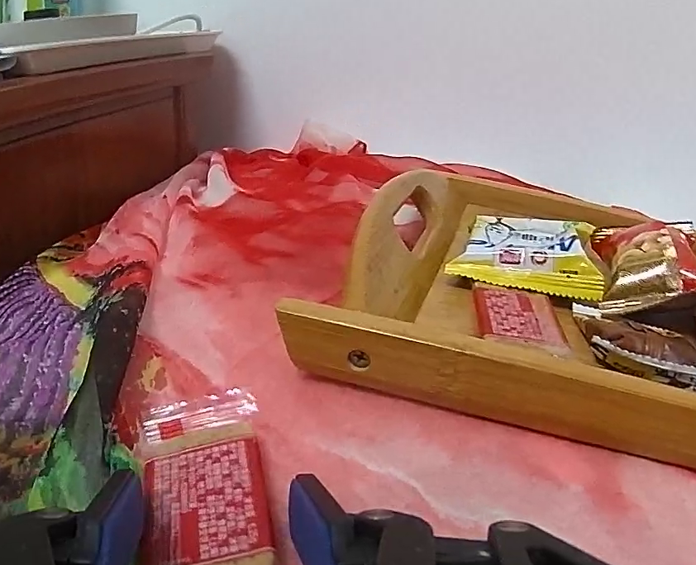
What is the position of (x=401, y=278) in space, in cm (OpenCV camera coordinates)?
(2.2, -0.2, 25.9)

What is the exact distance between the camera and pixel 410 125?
2.034ft

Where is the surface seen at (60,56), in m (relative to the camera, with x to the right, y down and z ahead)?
(-0.190, -0.162, 0.374)

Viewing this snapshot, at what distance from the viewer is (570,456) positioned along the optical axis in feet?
0.62

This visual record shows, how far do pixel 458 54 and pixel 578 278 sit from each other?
1.263 ft

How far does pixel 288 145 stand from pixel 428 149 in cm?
15.1

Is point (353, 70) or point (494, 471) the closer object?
point (494, 471)

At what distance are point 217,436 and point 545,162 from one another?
20.29 inches

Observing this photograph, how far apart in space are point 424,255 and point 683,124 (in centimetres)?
42.5

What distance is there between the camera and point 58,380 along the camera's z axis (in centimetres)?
21.2

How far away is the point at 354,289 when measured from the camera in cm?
22.5

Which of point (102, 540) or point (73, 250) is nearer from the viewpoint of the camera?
point (102, 540)

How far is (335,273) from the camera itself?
30.5 cm

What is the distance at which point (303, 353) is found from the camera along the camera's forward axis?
213 mm

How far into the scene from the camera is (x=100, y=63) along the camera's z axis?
16.80 inches

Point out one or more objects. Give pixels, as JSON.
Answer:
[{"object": "clear-wrapped red biscuit bar", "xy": [206, 513]}]

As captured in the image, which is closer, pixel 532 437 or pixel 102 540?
pixel 102 540

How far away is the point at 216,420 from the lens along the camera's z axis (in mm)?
189
